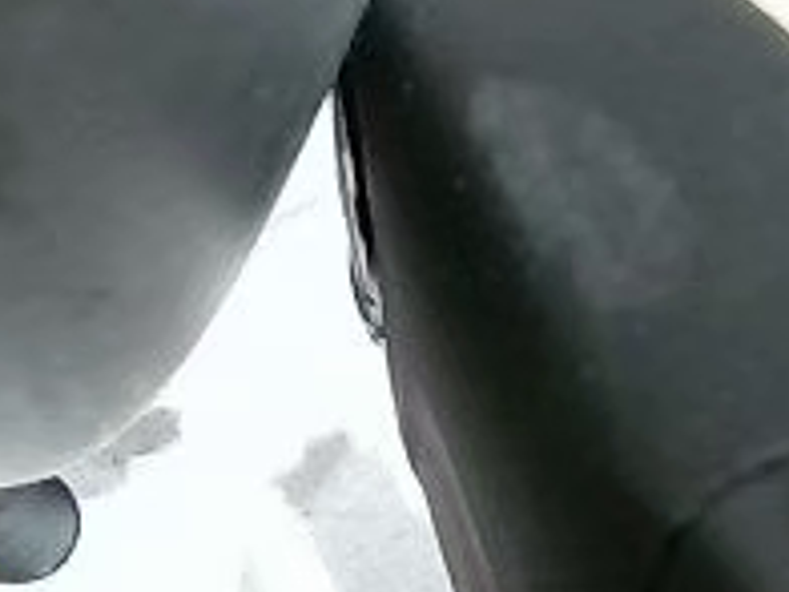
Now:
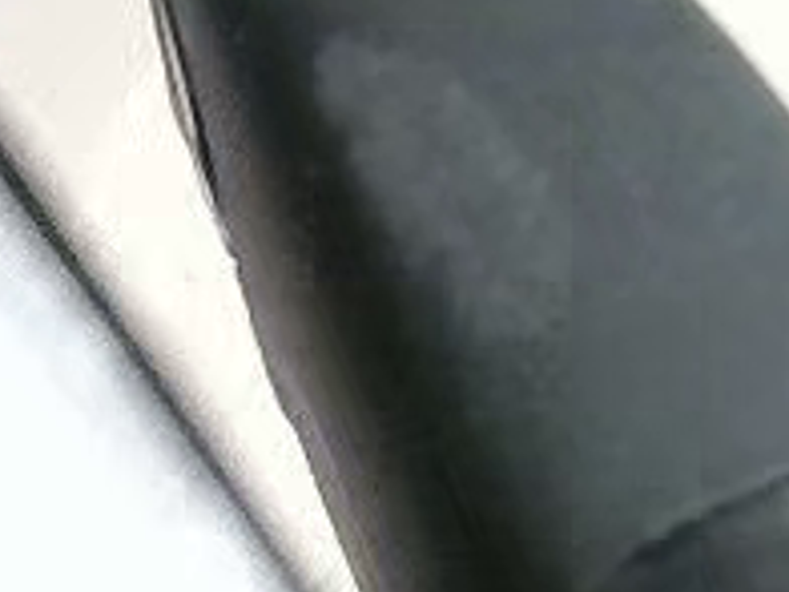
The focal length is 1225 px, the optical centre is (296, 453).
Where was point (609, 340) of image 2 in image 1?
moved
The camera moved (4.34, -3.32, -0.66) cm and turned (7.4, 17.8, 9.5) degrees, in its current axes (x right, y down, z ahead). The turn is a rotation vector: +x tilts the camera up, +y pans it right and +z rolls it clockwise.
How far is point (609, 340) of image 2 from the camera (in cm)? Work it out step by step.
In image 1: it moved, so can't triangulate
Depth: about 5.2 cm
